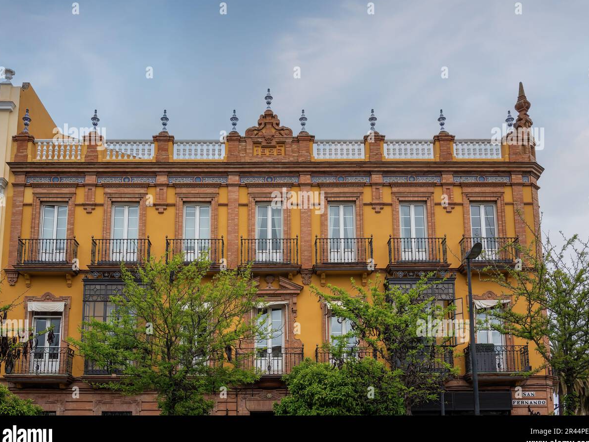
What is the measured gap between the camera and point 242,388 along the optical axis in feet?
84.0

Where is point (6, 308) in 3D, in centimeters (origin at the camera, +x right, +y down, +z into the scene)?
(-816, 248, 2148)

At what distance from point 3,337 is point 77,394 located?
4.90 m

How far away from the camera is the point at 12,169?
28.0 m

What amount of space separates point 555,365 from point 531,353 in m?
6.79

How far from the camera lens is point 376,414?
2117 cm

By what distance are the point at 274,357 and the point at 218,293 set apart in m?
4.33

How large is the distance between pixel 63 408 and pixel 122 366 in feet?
14.0

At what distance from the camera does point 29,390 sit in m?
25.7

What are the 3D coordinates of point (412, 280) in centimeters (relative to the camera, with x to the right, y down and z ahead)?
(415, 210, 2657)

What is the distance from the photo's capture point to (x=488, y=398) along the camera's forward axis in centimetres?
2574

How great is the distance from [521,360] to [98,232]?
15.7 meters

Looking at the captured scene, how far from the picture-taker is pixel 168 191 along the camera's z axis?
28040mm

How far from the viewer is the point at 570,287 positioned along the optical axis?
20196 mm

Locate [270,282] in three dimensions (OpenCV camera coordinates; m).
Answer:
(-0.85, 2.17, 26.81)

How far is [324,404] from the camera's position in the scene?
2107 centimetres

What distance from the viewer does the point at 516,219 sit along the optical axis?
2776cm

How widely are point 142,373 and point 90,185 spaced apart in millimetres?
8943
